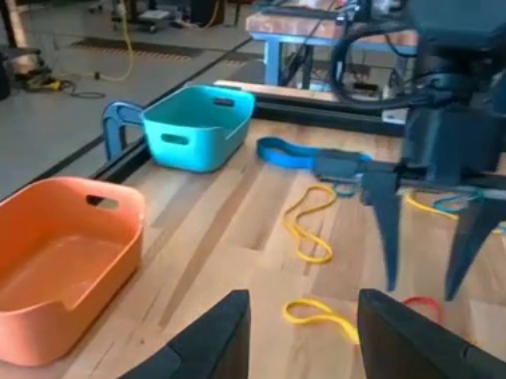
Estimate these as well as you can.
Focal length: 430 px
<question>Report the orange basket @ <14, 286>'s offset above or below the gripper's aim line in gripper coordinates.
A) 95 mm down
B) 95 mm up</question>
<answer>A)</answer>
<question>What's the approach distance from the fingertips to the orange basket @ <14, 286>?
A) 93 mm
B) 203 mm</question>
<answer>B)</answer>
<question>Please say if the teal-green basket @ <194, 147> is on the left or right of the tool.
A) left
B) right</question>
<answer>A)</answer>
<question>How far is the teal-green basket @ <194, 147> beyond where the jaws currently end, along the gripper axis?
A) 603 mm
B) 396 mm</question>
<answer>B)</answer>
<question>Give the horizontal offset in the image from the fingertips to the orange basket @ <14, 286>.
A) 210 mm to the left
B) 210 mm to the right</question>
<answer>A)</answer>
